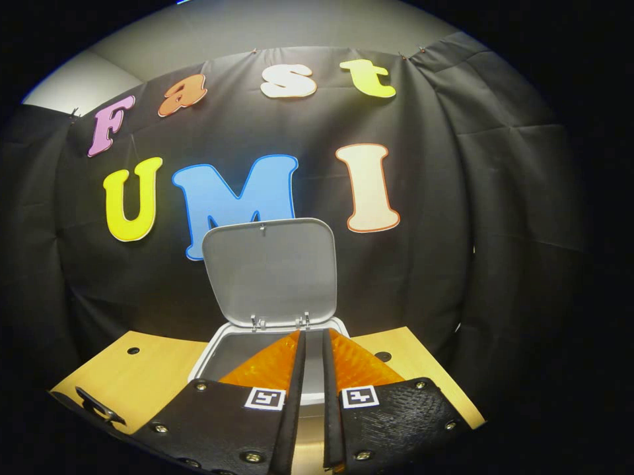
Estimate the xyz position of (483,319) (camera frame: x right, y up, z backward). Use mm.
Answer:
(602, -329, -530)

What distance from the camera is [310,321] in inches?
12.81

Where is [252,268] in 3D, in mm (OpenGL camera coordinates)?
(-92, -50, -291)

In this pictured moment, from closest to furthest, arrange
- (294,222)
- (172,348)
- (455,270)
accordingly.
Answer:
(294,222)
(172,348)
(455,270)

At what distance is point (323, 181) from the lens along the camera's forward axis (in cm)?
57.0

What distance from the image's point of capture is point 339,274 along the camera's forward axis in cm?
60.6

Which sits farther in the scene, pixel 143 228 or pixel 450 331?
pixel 450 331

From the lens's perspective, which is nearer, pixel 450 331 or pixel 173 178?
pixel 173 178

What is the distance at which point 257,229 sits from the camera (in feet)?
0.89

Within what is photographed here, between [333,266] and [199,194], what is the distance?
460mm

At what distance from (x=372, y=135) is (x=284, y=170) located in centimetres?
30.3

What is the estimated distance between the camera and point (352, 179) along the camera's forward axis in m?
0.58

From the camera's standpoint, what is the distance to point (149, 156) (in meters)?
0.49

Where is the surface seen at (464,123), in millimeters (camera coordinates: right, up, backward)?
(539, 478, -519)

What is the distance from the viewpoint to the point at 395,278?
62.8 cm

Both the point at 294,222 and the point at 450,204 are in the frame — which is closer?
the point at 294,222

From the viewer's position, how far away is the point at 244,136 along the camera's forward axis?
1.743 feet

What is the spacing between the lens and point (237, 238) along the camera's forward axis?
27.0 cm

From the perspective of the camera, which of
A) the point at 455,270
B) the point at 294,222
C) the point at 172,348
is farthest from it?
the point at 455,270

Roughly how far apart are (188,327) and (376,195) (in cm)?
78.0

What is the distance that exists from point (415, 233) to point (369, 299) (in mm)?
276

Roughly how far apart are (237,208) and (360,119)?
49.0cm

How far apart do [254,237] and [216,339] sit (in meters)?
0.20
